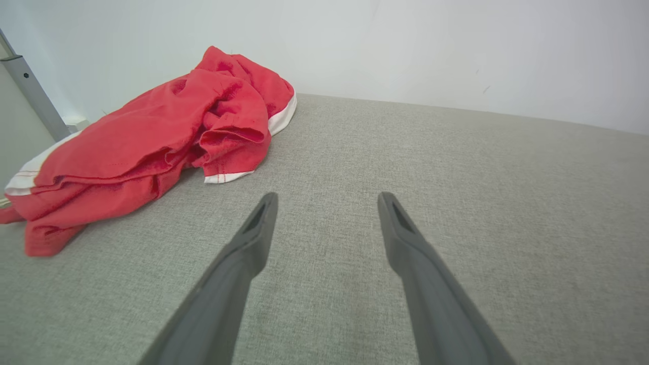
Behind the surface at (340, 14), at a greater camera distance, sits the surface at (203, 41), by 75 millimetres.
The surface at (361, 179) is at a depth of 238 millimetres.
The surface at (578, 339) lies at roughly 144 millimetres from the camera.
